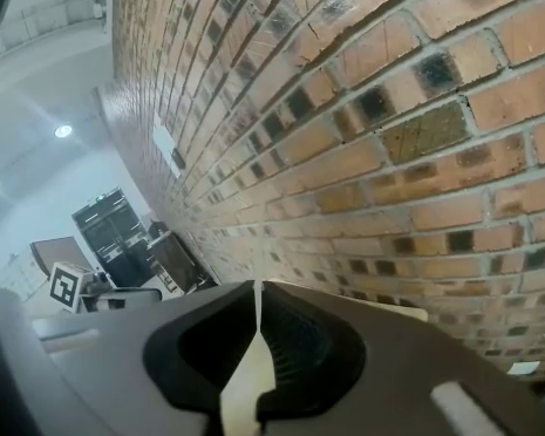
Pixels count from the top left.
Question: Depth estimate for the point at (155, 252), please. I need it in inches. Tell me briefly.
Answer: Approximately 90.9 in.

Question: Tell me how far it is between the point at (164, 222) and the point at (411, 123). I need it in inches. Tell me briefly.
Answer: Close to 148.4 in.

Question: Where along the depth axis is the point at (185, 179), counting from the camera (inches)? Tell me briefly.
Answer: Roughly 33.5 in from the viewpoint.

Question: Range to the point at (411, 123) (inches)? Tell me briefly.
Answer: 6.8 in, roughly.

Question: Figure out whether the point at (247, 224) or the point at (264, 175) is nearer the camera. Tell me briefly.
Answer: The point at (264, 175), I think.

